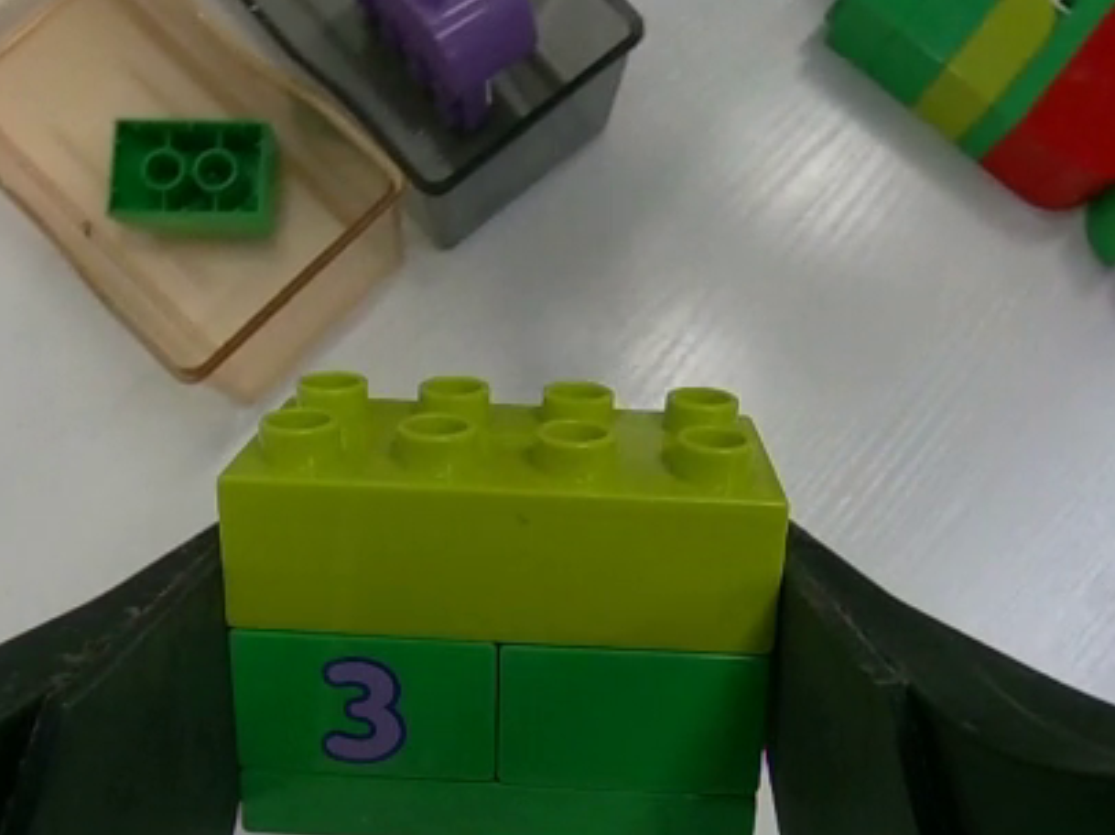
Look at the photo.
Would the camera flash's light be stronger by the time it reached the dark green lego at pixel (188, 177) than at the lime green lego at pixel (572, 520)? no
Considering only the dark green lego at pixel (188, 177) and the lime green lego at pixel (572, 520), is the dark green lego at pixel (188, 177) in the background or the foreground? the background
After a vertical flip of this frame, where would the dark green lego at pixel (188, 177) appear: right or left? left
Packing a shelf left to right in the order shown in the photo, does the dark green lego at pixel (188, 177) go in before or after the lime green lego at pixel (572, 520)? before
